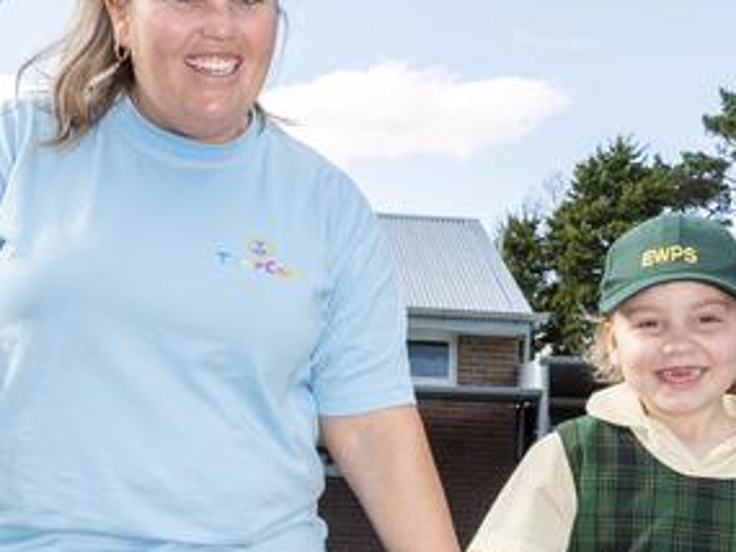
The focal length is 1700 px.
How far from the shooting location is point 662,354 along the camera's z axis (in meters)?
2.95

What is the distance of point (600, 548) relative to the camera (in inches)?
111

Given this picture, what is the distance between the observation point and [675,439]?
2.92 metres

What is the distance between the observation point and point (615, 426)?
2.92 metres

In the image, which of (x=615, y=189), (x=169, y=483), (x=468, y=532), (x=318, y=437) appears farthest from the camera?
(x=615, y=189)

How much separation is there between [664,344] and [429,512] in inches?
27.6

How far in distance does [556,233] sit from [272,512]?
148ft

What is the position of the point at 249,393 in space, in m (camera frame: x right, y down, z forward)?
(-0.16, 0.16, 2.28)

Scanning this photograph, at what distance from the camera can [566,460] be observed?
2897mm

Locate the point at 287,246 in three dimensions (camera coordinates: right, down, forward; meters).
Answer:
(-0.11, -0.04, 2.36)

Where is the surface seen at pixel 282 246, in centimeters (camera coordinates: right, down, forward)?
(-12, -4, 235)

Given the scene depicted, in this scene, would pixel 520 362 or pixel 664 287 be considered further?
pixel 520 362

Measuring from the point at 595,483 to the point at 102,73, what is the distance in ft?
3.54

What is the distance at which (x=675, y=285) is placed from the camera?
2965 millimetres

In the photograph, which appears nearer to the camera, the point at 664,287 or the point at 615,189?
the point at 664,287

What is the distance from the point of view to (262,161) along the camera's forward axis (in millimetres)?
2454

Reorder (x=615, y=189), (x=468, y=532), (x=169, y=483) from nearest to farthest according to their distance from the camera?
(x=169, y=483)
(x=468, y=532)
(x=615, y=189)

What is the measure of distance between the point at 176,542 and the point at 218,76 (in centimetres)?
65

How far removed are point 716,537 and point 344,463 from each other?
2.22ft

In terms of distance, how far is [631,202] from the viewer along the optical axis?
4550 centimetres

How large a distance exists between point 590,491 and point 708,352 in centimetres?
34

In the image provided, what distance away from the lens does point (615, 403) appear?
297 centimetres

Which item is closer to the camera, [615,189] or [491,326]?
[491,326]
